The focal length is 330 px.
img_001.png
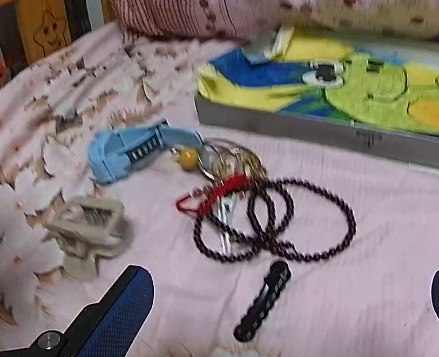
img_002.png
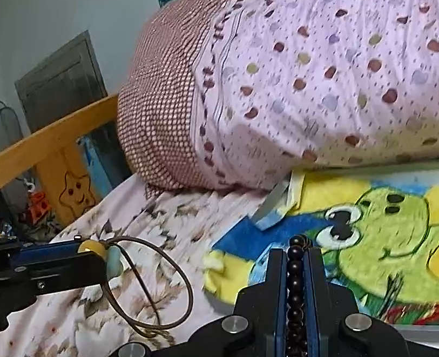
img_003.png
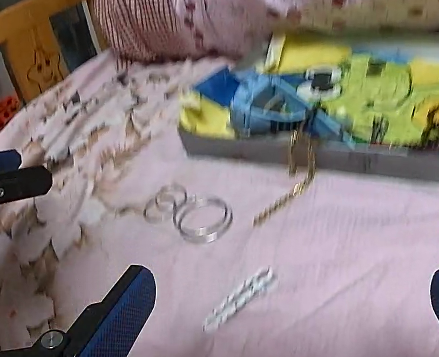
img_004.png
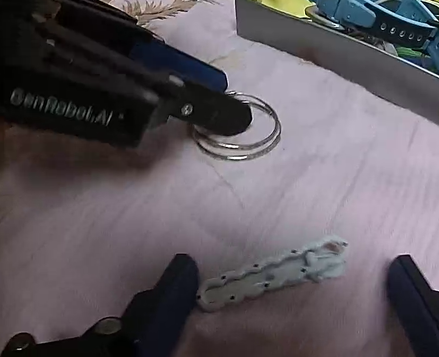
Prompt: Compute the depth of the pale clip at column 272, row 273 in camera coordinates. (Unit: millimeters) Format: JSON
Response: {"estimate_mm": 113}

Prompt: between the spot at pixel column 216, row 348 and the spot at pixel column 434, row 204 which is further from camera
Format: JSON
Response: {"estimate": "spot at pixel column 434, row 204"}

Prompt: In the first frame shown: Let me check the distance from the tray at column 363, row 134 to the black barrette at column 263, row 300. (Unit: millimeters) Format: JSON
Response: {"estimate_mm": 166}

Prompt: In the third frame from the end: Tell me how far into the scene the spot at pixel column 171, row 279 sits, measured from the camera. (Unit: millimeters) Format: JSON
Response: {"estimate_mm": 428}

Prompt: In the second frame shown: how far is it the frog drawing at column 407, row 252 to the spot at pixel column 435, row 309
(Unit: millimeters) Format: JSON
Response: {"estimate_mm": 86}

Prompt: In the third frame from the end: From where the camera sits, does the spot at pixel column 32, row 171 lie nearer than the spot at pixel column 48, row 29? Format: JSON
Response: {"estimate": true}

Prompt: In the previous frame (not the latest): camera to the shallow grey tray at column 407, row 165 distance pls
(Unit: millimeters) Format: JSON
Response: {"estimate_mm": 216}

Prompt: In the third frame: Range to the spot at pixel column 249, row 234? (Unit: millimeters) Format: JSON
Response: {"estimate_mm": 237}

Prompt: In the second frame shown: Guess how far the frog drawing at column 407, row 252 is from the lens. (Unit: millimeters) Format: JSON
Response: {"estimate_mm": 303}

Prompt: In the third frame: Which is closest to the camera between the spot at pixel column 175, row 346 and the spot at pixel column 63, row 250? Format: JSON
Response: {"estimate": "spot at pixel column 175, row 346"}

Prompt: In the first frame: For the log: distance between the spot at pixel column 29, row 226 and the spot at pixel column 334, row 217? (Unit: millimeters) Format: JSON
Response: {"estimate_mm": 264}

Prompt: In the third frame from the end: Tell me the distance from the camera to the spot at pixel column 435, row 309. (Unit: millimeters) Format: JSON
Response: {"estimate_mm": 227}

